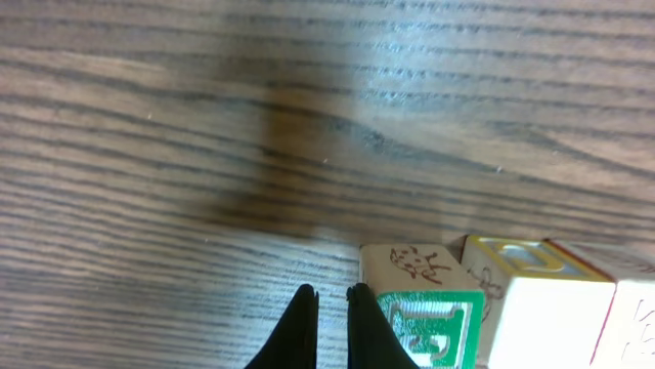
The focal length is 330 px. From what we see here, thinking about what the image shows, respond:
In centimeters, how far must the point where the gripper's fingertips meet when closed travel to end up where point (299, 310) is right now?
2.0

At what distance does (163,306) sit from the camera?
0.388ft

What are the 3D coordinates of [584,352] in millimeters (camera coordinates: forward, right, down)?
(93, 72, 47)

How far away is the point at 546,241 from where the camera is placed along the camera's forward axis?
11.6 cm

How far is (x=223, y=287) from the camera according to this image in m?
0.12

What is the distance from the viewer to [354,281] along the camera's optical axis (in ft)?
0.39

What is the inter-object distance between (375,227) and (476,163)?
40 millimetres

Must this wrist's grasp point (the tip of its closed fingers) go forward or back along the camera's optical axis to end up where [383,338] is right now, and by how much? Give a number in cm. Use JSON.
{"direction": "back", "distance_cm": 3.1}

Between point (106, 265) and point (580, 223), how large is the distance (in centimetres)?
16.7

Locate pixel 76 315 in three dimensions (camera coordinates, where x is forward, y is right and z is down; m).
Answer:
(0.118, -0.090, 0.046)

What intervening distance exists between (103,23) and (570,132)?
149mm

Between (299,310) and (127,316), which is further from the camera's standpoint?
(127,316)

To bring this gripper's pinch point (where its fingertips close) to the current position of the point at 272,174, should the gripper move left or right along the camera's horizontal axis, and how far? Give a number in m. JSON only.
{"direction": "left", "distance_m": 0.017}

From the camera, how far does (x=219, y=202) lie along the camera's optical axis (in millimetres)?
110

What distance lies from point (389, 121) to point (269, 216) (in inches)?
1.97

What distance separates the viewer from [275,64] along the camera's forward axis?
100 mm

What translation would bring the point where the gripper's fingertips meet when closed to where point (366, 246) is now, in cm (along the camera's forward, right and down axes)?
(1.9, 1.4, -1.3)

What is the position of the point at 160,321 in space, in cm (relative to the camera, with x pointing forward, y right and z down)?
(12.0, -6.1, 4.9)

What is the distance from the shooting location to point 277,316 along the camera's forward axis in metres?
0.12

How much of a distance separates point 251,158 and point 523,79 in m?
0.09

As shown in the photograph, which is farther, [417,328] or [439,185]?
[439,185]

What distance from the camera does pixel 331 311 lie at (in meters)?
0.12

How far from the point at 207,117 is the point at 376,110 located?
0.05m

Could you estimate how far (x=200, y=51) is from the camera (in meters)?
0.10

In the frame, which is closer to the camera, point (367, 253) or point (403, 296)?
point (403, 296)
